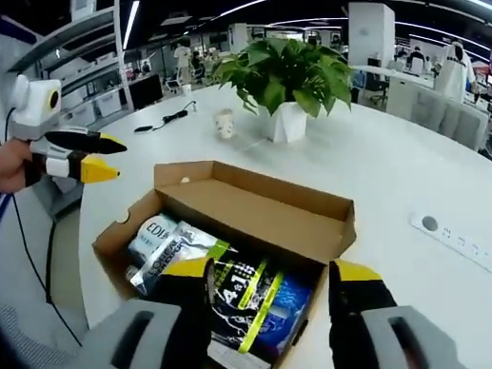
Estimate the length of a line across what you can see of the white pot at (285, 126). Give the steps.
Actual size ~ 12.3 cm
Edges: (264, 126), (305, 119)
Apparent size = sqrt((305 - 264)**2 + (126 - 119)**2) = 42 px
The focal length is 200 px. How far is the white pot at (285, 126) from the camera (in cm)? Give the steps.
Distance from the camera = focal length * actual size / apparent size = 200 * 12.3 / 42 = 58.6 cm
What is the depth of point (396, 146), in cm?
54.4
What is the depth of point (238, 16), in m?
5.164
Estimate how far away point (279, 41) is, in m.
0.377
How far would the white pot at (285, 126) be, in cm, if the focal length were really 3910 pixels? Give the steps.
Distance from the camera = focal length * actual size / apparent size = 3910 * 12.3 / 42 = 1145.1 cm
